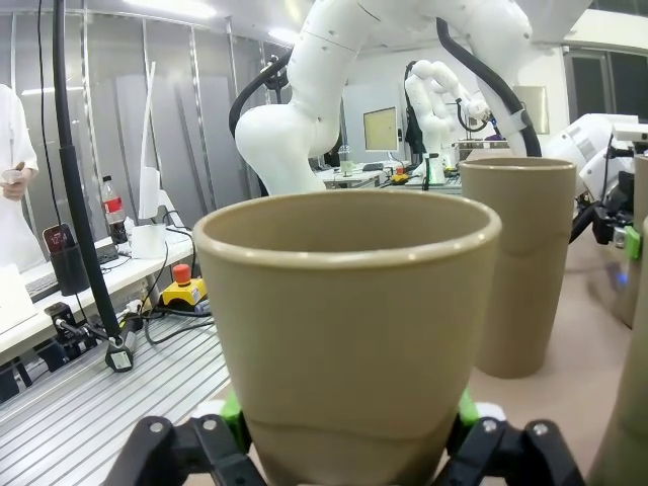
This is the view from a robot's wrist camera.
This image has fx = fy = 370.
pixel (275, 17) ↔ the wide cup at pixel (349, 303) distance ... 15.3 feet
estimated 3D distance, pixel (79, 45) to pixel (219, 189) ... 7.1 feet
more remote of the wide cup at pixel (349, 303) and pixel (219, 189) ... pixel (219, 189)
